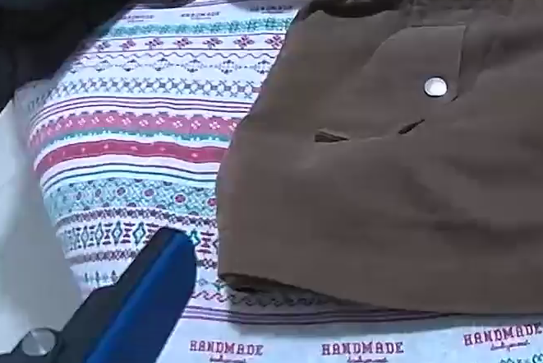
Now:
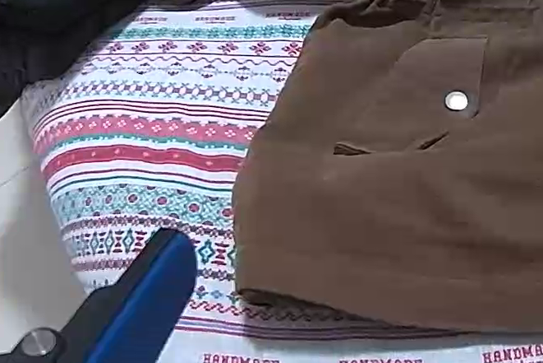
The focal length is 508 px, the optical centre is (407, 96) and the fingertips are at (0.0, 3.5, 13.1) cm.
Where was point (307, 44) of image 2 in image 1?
[289, 36]
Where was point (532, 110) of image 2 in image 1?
[511, 94]
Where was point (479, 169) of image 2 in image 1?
[458, 154]
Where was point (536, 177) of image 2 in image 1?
[516, 160]
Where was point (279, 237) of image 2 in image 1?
[261, 224]
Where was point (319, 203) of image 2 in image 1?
[301, 190]
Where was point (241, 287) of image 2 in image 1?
[224, 273]
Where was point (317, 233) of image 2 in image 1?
[298, 219]
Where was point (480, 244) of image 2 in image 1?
[460, 226]
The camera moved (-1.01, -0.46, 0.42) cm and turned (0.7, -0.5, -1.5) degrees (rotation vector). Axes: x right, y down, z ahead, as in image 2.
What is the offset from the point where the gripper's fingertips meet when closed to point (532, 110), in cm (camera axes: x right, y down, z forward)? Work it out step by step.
Same point in image 1: (511, 94)
Lens distortion: too large to triangulate
Depth ≈ 31.5 cm
Right of the camera ≈ 7.9 cm
Down from the camera ≈ 0.9 cm
Offset = (right, down, depth) - fingertips = (7.9, 0.9, 31.5) - (0.0, 3.5, 13.1) = (7.9, -2.6, 18.4) cm
If I closed now, would that point be between the fingertips? no
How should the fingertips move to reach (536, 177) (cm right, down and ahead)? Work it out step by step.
Same point in image 1: (516, 160)
Lens distortion: too large to triangulate
Depth ≈ 27.5 cm
Right of the camera ≈ 7.2 cm
Down from the camera ≈ 4.5 cm
Offset = (right, down, depth) - fingertips = (7.2, 4.5, 27.5) - (0.0, 3.5, 13.1) = (7.2, 1.0, 14.4) cm
If I closed now, would that point be between the fingertips? no
